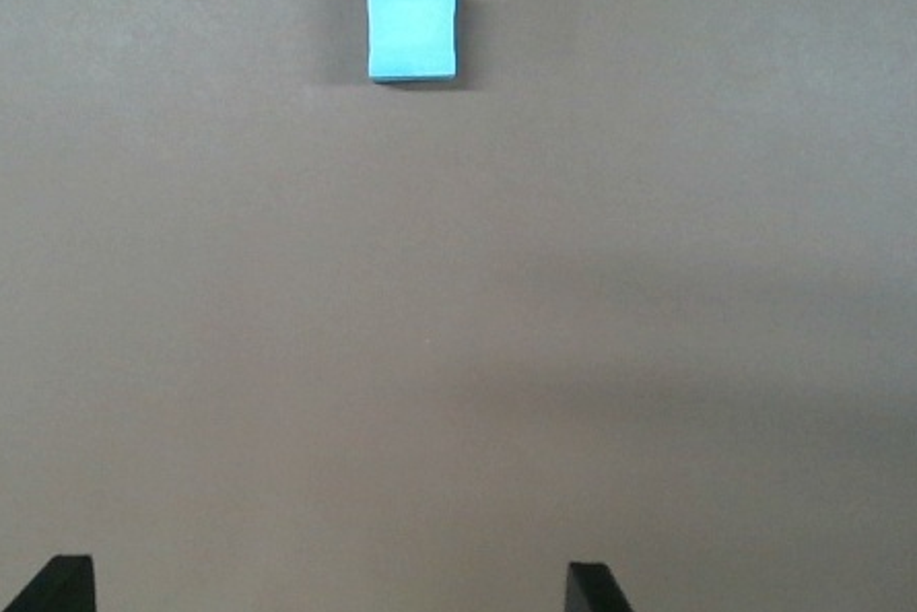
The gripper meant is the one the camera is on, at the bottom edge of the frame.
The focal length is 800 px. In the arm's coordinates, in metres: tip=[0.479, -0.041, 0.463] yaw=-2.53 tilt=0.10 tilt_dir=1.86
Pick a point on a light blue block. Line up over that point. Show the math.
Light blue block: pixel (409, 13)
Going straight down, the gripper lands at: (386, 278)
Offset right in the picture ≈ 0.020 m
Offset up in the picture ≈ 0.185 m
Picture right, in the arm's axes = (cos(yaw), sin(yaw)) = (cos(-2.53), sin(-2.53)) = (-0.819, -0.574)
Picture up, in the arm's axes = (-sin(yaw), cos(yaw)) = (0.574, -0.819)
Move = offset right * picture right + offset up * picture up = 0.020 * (-0.819, -0.574) + 0.185 * (0.574, -0.819) = (0.090, -0.163) m
New position = tip + move = (0.479, -0.041) + (0.090, -0.163) = (0.569, -0.204) m
Distance to move = sqrt(0.090^2 + (-0.163)^2) = 0.186 m
Lined up to begin with (within 0.02 m)? 0.186 >= 0.02, so no
